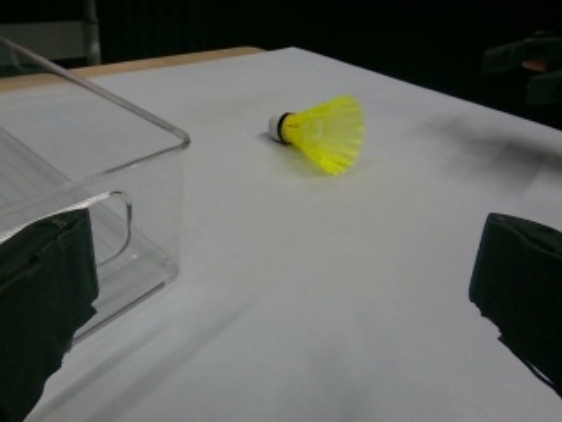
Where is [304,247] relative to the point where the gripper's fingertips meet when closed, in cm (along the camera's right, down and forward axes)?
(1.5, 1.5, 12.8)

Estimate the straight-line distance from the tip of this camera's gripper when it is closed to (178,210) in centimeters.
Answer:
7.6

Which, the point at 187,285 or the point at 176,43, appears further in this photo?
the point at 176,43

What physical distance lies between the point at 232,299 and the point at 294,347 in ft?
0.129

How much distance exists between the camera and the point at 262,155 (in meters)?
0.331

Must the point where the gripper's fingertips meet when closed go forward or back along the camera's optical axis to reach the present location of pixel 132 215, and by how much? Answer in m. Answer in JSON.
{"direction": "forward", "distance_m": 0.036}

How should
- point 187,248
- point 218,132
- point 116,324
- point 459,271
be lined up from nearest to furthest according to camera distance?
point 116,324
point 187,248
point 459,271
point 218,132

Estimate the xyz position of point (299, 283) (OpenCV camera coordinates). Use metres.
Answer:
(0.010, 0.041, 0.214)

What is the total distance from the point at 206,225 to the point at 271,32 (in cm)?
119.0

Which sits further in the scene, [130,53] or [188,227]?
[130,53]

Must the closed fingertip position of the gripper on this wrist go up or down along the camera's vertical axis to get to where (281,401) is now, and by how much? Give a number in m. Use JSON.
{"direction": "down", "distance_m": 0.071}

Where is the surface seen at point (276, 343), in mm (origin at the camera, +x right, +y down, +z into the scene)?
(-2, 62, 179)

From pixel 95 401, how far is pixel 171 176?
9.3 cm

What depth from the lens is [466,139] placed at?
449 millimetres

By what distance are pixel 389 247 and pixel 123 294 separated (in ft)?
0.552

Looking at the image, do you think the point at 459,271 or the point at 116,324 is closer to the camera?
the point at 116,324

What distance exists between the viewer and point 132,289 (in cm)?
17.8

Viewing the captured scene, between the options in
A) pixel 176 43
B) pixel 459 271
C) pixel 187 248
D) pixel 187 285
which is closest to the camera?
pixel 187 285

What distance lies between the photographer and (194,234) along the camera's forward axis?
0.230m

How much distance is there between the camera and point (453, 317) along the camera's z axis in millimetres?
217

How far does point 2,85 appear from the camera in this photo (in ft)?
0.830

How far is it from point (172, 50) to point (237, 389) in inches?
107.38

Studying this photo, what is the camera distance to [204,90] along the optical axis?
1.442 ft

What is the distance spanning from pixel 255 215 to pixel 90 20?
1793 millimetres

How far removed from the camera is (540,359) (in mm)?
76

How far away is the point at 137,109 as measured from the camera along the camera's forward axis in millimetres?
174

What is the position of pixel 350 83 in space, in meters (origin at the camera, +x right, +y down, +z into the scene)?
(0.099, -0.185, 0.564)
